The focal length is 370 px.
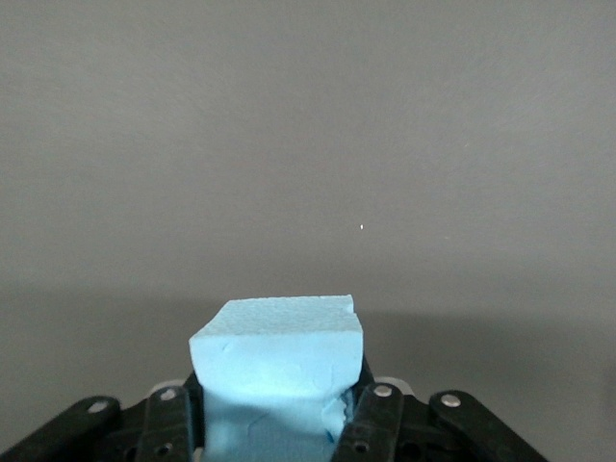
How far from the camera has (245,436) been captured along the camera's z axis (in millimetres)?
119

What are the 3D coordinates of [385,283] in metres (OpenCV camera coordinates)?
(0.068, 0.044, 0.340)

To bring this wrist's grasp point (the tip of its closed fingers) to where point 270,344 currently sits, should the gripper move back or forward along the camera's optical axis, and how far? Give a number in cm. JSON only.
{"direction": "back", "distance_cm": 4.5}

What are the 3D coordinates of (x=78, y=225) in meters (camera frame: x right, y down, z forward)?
(-0.205, -0.008, 0.327)

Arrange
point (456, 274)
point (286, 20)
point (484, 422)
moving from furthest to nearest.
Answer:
point (456, 274) → point (286, 20) → point (484, 422)

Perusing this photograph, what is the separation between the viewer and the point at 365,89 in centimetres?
32.2

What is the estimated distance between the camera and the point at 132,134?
321mm

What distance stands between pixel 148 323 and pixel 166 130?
0.568ft

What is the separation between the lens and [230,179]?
1.071 feet

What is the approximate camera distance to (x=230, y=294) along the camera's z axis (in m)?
0.34

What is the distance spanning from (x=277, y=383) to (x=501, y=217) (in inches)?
11.48

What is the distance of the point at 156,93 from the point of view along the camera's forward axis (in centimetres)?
31.8

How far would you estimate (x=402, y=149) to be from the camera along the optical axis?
0.33 m

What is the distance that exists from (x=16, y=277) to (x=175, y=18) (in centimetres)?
26.7

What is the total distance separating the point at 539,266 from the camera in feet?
1.12

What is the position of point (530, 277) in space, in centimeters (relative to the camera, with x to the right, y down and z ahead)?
(20.3, 3.9, 34.3)

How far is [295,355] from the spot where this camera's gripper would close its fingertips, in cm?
5.1

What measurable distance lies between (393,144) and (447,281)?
0.437ft

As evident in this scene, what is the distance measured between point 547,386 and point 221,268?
0.33 m

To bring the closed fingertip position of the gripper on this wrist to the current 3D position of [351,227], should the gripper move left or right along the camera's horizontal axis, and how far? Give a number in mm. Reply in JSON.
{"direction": "right", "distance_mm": 47}

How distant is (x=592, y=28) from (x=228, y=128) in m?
0.33

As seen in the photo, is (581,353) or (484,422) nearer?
(484,422)

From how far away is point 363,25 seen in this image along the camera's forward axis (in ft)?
1.04

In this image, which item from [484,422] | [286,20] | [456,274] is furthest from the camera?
[456,274]

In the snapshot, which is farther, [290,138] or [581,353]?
[581,353]

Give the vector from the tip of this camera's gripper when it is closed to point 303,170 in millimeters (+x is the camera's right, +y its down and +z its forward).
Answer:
(4, -119, 163)
